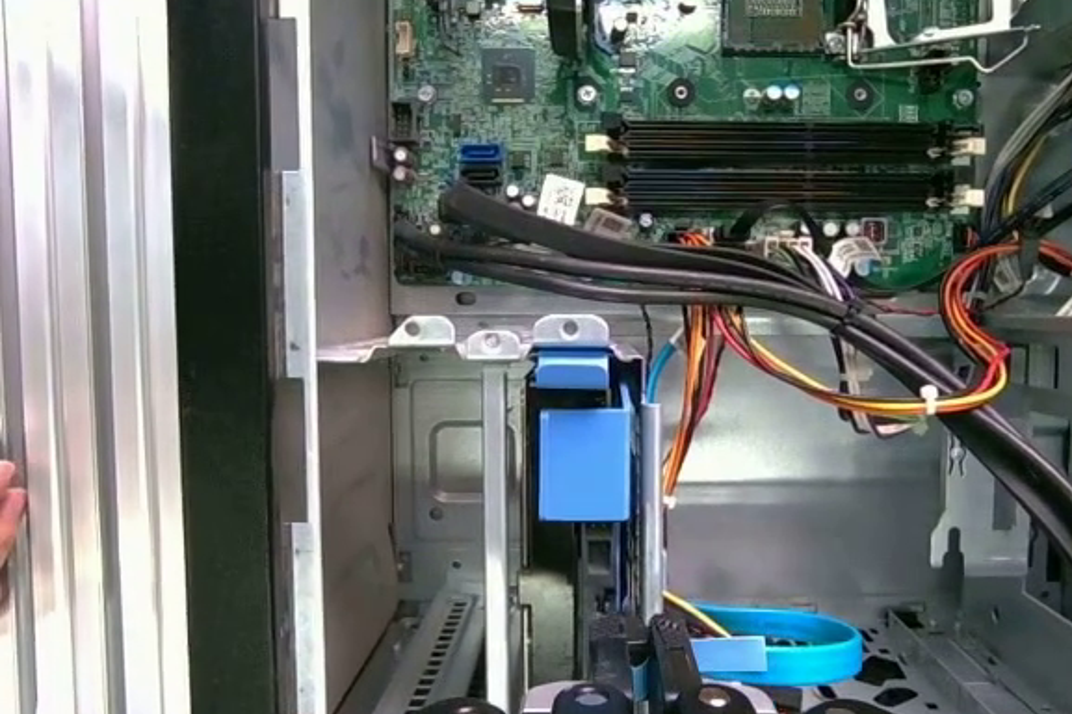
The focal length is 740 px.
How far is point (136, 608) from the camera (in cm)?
33.2
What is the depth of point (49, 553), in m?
0.330
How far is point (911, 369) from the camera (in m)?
0.239
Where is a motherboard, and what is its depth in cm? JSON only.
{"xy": [621, 66], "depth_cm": 30.3}
